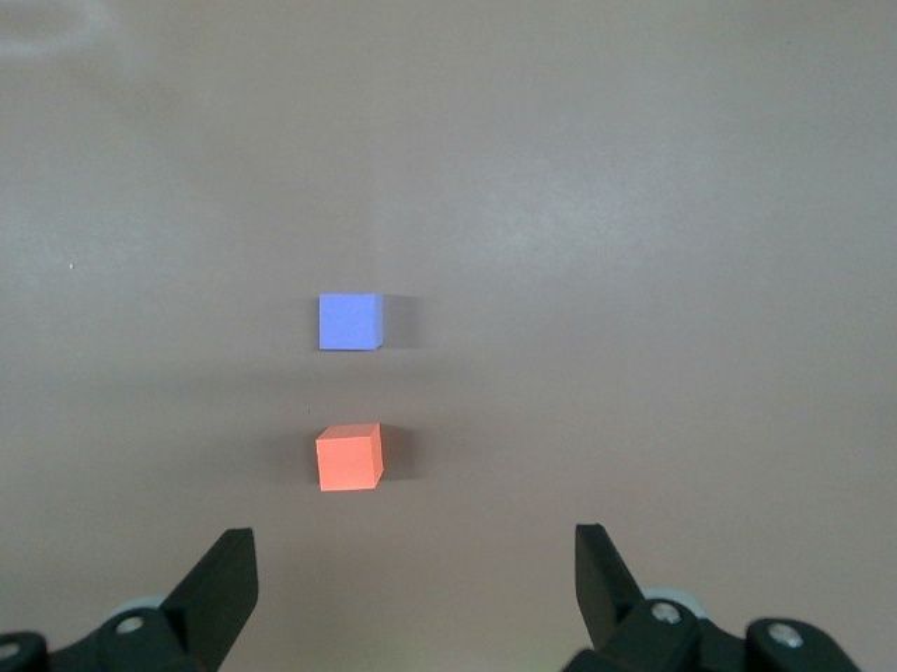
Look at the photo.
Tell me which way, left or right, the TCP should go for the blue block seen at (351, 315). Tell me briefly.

In this image, the blue block seen at (351, 315) sits on the gripper's left.

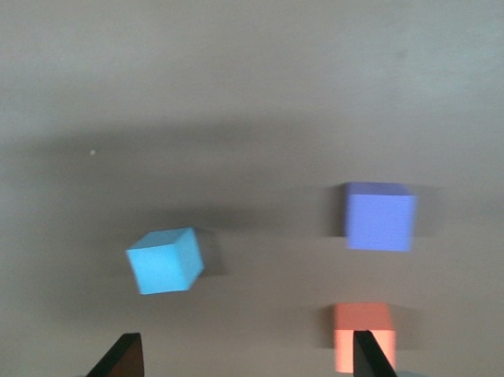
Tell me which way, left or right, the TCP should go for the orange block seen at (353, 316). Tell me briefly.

In this image, the orange block seen at (353, 316) sits on the gripper's right.

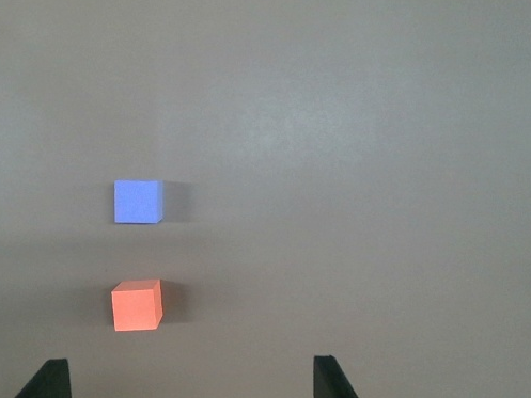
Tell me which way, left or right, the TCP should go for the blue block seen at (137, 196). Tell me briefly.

In this image, the blue block seen at (137, 196) sits on the gripper's left.

